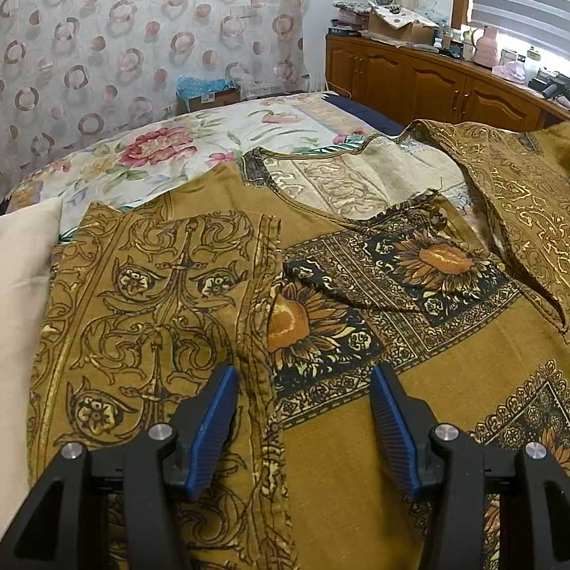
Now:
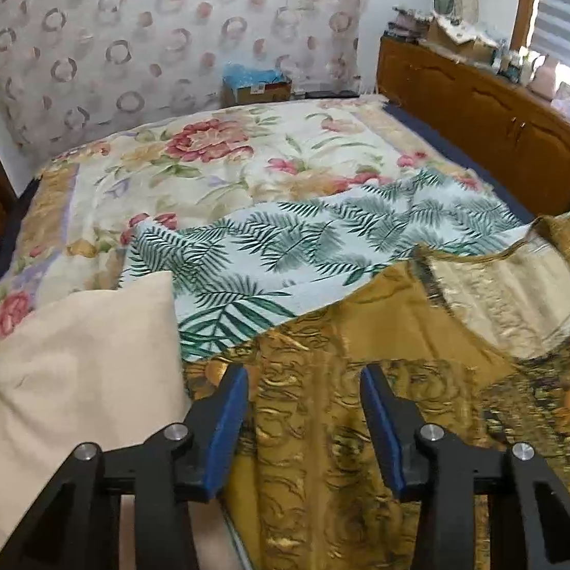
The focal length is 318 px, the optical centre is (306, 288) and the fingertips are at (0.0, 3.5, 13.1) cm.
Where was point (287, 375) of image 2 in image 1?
[92, 221]
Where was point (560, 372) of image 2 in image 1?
[414, 229]
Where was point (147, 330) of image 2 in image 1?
[31, 226]
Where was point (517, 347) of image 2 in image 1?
[355, 212]
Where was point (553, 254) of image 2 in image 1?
[432, 150]
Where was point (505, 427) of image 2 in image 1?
[325, 275]
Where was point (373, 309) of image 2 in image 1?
[198, 194]
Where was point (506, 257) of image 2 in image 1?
[360, 151]
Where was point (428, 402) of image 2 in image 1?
[216, 243]
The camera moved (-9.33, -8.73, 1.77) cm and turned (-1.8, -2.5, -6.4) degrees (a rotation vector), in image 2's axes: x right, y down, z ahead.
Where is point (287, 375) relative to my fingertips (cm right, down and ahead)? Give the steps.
Same point in image 1: (92, 221)
Lens distortion: too large to triangulate
Estimated depth ≈ 13.9 cm
Right of the camera = (x - centre x) · depth / focal length = (287 - 306) · 13.9 / 318 = -0.8 cm
Down from the camera = (y - centre y) · depth / focal length = (375 - 288) · 13.9 / 318 = 3.8 cm
Offset = (right, down, depth) - fingertips = (-0.8, 3.8, 13.9) - (0.0, 3.5, 13.1) = (-0.8, 0.3, 0.8) cm
Between the fingers? maybe
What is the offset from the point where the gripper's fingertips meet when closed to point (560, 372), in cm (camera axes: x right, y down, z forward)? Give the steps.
Same point in image 1: (414, 229)
Lens distortion: too large to triangulate
Estimated depth ≈ 15.3 cm
Right of the camera ≈ 16.8 cm
Down from the camera ≈ 5.5 cm
Offset = (right, down, depth) - fingertips = (16.8, 5.5, 15.3) - (0.0, 3.5, 13.1) = (16.8, 2.0, 2.2) cm
Between the fingers? no
